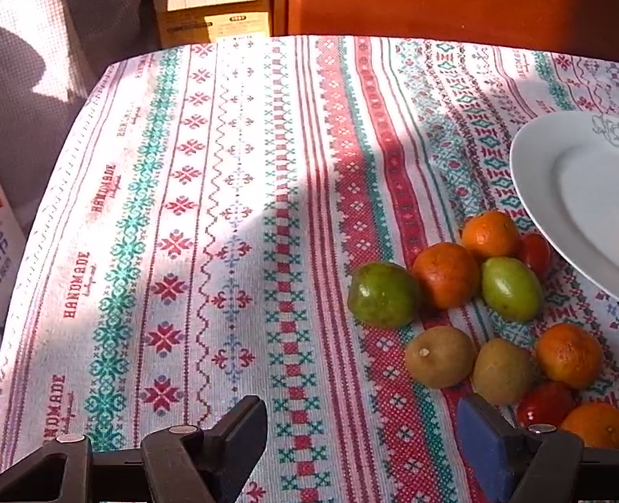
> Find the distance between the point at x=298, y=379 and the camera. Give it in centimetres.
21.5 centimeters
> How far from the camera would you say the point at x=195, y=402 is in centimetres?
20.6 centimeters
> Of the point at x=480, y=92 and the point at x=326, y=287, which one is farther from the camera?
The point at x=480, y=92
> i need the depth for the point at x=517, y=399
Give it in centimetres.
19.3 centimeters
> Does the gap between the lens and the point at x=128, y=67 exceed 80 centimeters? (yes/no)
No
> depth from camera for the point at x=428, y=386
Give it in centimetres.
20.5 centimeters
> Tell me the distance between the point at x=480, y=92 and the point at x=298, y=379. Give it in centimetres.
27.3 centimeters
